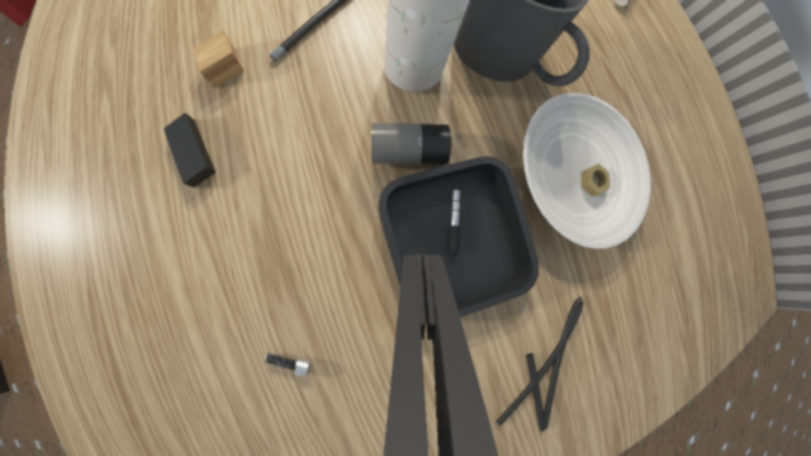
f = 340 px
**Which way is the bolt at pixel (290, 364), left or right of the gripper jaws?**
It's left for the bolt at pixel (290, 364).

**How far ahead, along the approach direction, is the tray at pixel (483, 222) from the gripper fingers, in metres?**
0.131 m in the pointing direction.

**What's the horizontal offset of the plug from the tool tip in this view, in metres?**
Maybe 0.033 m to the right.

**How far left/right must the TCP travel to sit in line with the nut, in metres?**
0.180 m to the right, roughly.

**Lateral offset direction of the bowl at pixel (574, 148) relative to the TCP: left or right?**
Looks like right.

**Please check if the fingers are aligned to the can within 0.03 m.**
No

